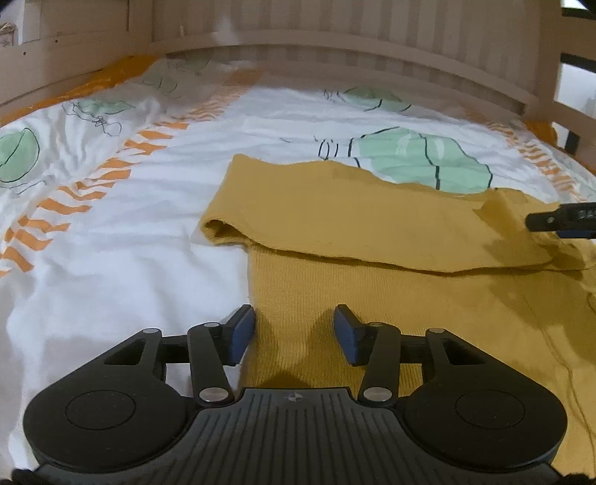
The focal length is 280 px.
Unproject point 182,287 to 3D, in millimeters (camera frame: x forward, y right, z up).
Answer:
(157, -68, -23)

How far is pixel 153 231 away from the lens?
19.8 cm

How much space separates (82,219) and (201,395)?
0.244 meters

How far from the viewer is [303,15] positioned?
2.768ft

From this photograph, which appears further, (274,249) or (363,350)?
(274,249)

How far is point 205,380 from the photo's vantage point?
6.6cm

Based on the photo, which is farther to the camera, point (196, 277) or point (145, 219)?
point (145, 219)

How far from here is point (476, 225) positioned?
0.234m

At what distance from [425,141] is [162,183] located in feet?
1.365

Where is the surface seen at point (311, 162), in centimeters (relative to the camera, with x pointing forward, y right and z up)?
(32.3, 2.1, 10.5)

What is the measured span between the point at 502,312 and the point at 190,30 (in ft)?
4.531

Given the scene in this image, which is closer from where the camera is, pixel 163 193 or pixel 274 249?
pixel 274 249

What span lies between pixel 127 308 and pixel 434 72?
4.426 ft

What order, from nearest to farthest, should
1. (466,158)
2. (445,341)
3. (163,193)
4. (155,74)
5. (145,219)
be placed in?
(445,341) → (145,219) → (163,193) → (466,158) → (155,74)

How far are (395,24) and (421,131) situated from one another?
81.1 cm

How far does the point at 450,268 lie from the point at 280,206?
14.0cm

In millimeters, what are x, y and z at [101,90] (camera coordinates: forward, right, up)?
(563, -569, 468)

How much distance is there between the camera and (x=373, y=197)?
247 millimetres

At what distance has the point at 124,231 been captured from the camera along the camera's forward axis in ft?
0.643

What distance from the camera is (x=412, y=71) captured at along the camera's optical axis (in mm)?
948

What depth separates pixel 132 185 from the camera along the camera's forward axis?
26.2cm

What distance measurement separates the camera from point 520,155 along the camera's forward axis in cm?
52.1

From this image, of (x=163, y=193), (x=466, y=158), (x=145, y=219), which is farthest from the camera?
(x=466, y=158)
